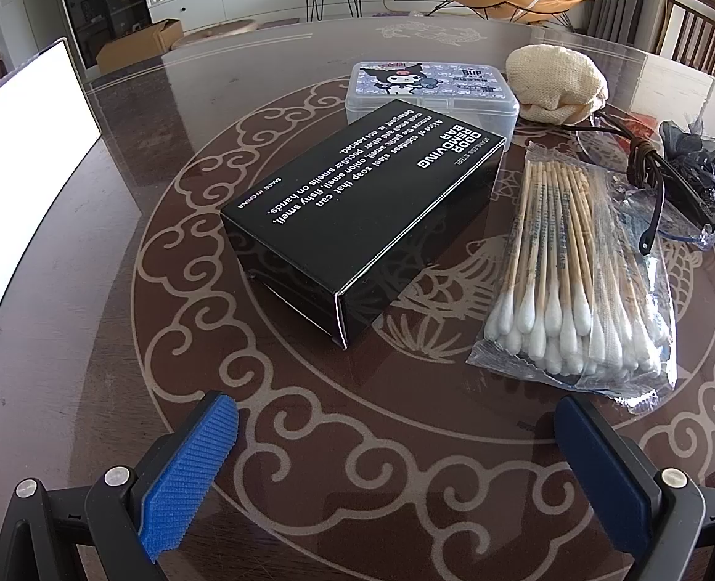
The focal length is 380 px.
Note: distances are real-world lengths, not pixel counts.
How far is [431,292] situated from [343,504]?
0.262 feet

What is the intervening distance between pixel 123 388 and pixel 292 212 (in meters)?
0.094

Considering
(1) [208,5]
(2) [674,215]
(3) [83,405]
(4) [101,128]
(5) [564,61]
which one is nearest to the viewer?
(3) [83,405]

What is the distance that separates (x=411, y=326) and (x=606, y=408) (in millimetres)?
75

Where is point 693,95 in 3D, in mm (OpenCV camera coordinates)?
(387, -232, 268)

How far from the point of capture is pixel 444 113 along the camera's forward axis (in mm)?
172

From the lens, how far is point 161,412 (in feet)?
0.387

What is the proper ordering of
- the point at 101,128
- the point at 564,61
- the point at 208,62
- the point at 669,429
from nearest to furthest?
the point at 669,429 → the point at 564,61 → the point at 101,128 → the point at 208,62

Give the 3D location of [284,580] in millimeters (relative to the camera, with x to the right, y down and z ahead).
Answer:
(-23, 83, 85)

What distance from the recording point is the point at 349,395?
11.8 cm

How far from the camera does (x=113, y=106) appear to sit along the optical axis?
300mm

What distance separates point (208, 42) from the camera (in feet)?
1.257

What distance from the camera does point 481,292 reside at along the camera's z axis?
13.6 cm

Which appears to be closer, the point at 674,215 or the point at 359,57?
the point at 674,215

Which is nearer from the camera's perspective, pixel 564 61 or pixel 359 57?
pixel 564 61

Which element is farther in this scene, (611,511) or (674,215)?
(674,215)

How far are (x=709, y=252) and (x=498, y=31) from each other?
343 millimetres

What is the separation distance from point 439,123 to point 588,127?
12.5 centimetres

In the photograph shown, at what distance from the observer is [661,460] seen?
0.089m

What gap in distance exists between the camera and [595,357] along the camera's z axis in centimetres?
9.7

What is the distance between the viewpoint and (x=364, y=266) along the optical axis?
10.4 centimetres

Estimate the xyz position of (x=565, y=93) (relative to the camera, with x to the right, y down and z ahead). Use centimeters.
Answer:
(12.0, -11.7, 17.8)

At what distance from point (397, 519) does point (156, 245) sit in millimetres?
157
